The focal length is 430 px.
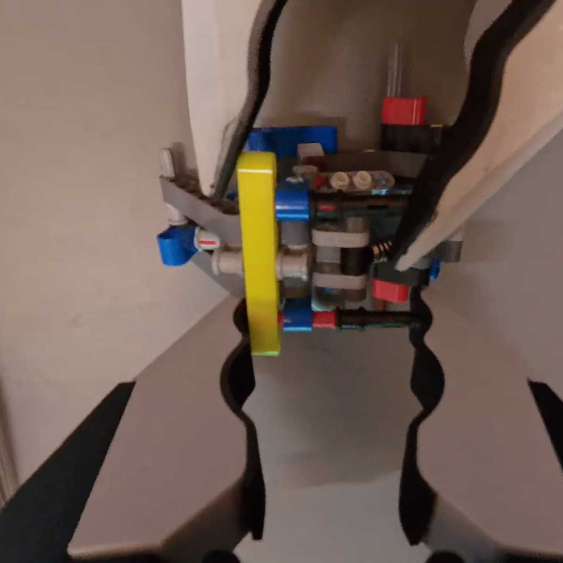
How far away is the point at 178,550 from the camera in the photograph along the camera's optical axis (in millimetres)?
61

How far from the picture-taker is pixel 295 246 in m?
0.111

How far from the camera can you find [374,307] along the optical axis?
0.552ft

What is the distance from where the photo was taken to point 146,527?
6.3cm

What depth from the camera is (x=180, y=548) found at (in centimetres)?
6.1

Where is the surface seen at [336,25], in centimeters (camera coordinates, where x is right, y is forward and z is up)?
(2.1, 15.6, 8.5)

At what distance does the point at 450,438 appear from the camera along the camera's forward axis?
0.073 m

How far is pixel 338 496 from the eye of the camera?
0.673ft

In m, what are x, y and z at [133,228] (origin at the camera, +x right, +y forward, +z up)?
(-0.051, 0.167, 0.017)

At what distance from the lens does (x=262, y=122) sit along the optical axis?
0.161m

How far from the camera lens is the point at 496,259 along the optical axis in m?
0.181
